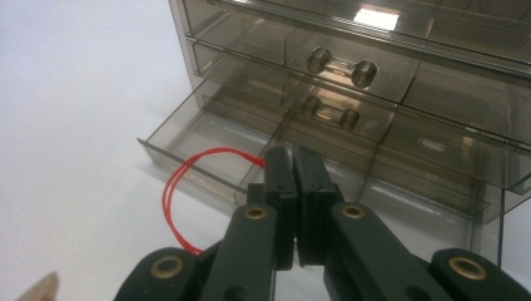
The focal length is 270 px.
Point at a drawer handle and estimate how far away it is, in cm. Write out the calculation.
Location: (360, 72)
Opposite edges: (308, 58), (375, 77)
Apparent span = √((375 - 308)² + (77 - 58)²) = 70 px
Real span ≈ 3.5 cm
Depth = focal length · real span / apparent span = 270 · 3.5 / 70 = 13.5 cm
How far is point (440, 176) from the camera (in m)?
0.183
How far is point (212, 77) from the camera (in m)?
0.206
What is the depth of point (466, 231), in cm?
17.8
